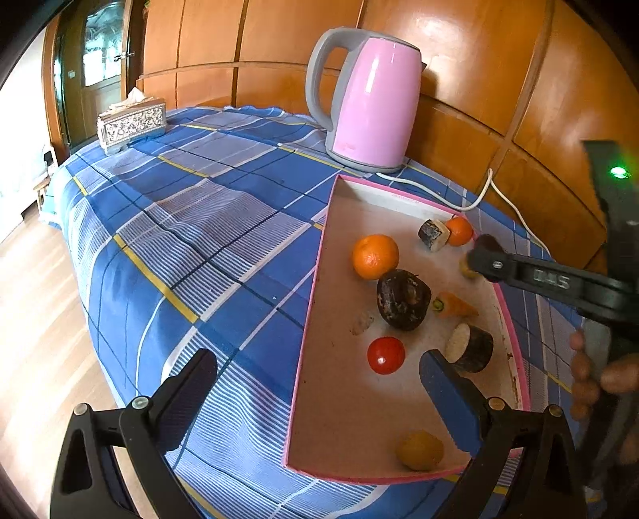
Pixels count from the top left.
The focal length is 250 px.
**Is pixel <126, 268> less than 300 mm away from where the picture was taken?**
yep

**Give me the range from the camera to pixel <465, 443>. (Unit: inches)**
2.2 in

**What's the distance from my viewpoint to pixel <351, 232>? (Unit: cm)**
25.3 cm

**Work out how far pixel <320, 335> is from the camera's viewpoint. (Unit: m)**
0.171 m

